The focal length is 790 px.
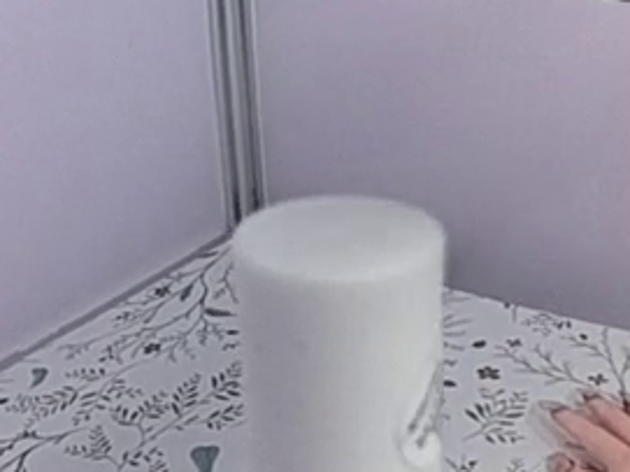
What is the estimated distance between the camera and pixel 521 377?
548 mm

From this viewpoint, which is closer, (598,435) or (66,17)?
(598,435)

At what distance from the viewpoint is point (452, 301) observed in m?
0.66

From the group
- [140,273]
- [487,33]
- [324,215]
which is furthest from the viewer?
[140,273]

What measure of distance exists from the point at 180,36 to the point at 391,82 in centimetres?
20.5

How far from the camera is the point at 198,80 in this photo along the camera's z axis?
761mm

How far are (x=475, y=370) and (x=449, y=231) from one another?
0.19 m

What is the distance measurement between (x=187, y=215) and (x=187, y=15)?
0.649 ft

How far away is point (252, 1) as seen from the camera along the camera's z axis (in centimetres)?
75.6

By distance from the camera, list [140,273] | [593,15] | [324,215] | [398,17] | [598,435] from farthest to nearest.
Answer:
1. [140,273]
2. [398,17]
3. [593,15]
4. [598,435]
5. [324,215]

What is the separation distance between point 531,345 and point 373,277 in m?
0.57

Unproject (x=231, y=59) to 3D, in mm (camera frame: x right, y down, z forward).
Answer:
(-84, -175, 772)

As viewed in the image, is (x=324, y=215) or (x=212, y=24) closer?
(x=324, y=215)

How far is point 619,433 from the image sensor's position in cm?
45.1

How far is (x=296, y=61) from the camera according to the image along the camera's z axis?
29.67 inches

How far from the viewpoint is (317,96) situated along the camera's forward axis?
0.75m

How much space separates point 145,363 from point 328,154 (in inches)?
11.52

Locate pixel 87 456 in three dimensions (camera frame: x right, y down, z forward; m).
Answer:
(-0.148, 0.146, 0.492)

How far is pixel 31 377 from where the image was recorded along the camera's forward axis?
0.57m

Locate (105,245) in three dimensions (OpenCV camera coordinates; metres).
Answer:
(-0.189, 0.010, 0.702)

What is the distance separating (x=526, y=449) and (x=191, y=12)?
50.1 centimetres

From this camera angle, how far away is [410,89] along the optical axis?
694mm

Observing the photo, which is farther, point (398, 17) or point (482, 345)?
point (398, 17)
